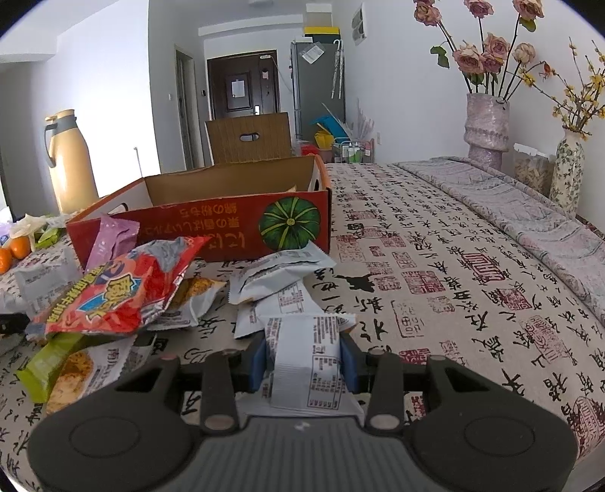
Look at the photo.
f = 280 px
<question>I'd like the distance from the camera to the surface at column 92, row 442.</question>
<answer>3.8 centimetres</answer>
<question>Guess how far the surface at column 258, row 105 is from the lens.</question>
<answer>404.9 centimetres</answer>
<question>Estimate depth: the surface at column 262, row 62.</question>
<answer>363.4 centimetres</answer>
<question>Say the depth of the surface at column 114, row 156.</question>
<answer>227.7 centimetres</answer>
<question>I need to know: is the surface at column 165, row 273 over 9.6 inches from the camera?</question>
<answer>nope</answer>
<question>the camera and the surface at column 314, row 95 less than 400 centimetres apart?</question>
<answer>yep</answer>
